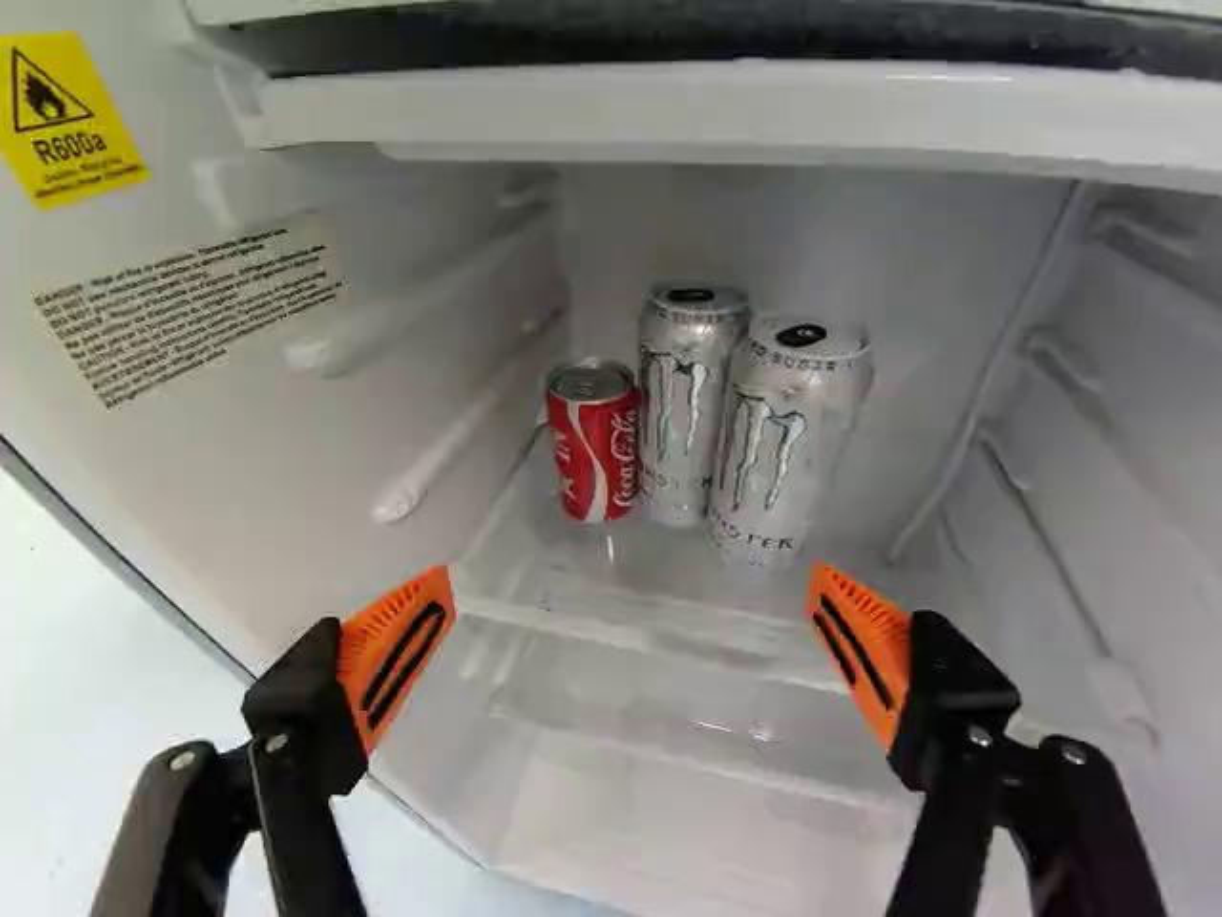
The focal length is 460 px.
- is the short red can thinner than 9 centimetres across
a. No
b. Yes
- b.
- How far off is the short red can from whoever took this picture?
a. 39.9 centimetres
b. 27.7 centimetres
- b.
